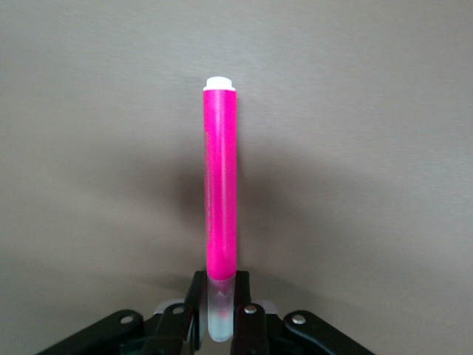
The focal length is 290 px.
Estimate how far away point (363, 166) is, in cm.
14.7
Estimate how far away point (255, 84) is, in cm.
13.9
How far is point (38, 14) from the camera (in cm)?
13.1
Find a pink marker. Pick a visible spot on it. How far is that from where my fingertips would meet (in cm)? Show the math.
Where the fingertips would meet: at (220, 289), depth ≈ 16.4 cm
Pink marker: at (219, 92), depth ≈ 12.5 cm
Forward = object depth - fingertip depth = 12.5 - 16.4 = -3.9 cm
Right of the fingertips ≈ 0.2 cm
Down from the fingertips ≈ -10.1 cm
Total distance = √(forward² + right² + down²) = √((-3.9)² + 0.2² + (-10.1)²) = 10.8 cm
